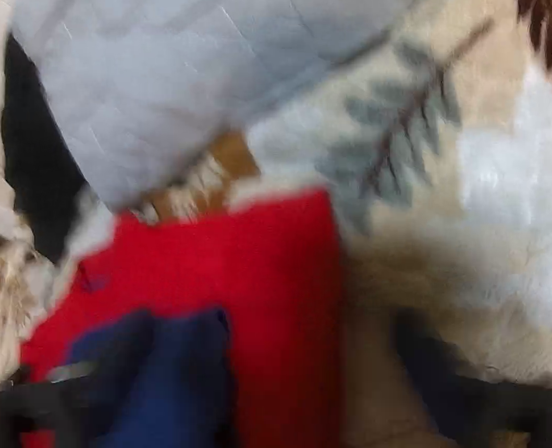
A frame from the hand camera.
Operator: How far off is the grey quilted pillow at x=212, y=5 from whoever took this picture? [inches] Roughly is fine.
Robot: 6
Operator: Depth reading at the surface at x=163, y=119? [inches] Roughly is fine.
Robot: 7
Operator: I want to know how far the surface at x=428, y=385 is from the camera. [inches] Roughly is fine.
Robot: 3
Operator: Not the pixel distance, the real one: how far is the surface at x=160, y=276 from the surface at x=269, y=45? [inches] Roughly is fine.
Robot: 6
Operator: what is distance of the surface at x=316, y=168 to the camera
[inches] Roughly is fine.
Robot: 6
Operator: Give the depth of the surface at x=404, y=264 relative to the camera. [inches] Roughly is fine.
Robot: 4
